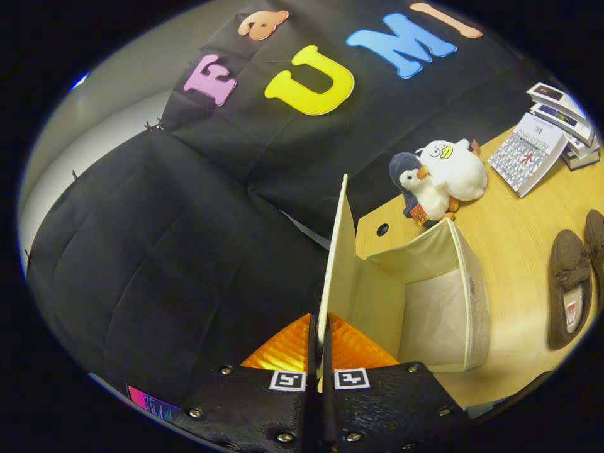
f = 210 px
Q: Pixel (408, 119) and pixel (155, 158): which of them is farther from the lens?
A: Pixel (155, 158).
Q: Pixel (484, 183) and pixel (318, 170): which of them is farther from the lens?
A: Pixel (318, 170).
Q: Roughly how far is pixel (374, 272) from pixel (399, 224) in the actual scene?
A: Approximately 32.4 cm.
